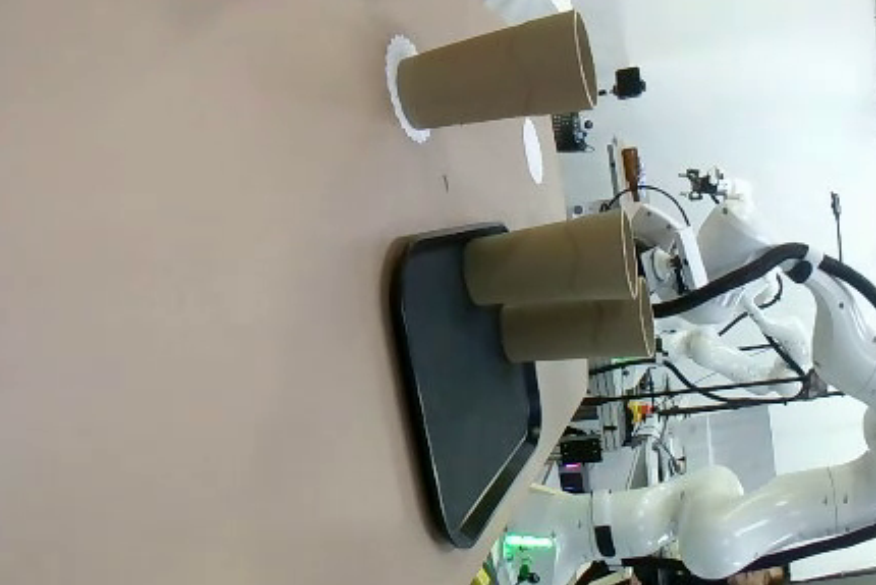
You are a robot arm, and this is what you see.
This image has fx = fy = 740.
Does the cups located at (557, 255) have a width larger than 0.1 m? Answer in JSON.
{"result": false}
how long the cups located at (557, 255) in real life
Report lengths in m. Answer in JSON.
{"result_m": 0.159}
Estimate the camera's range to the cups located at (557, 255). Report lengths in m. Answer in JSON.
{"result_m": 0.666}
